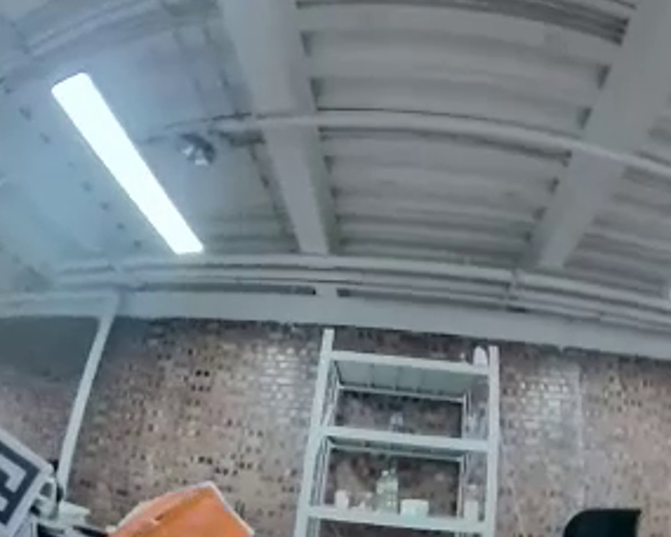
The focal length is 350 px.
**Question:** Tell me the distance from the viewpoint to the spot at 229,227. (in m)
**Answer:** 2.909m.

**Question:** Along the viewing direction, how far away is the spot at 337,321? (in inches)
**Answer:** 107.7in.

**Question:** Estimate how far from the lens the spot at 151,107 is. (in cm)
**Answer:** 204.0cm.

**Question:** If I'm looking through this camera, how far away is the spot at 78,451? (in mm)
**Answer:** 2399mm.

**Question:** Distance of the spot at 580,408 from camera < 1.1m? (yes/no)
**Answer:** No.

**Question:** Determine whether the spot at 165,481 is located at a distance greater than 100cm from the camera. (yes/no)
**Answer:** Yes.

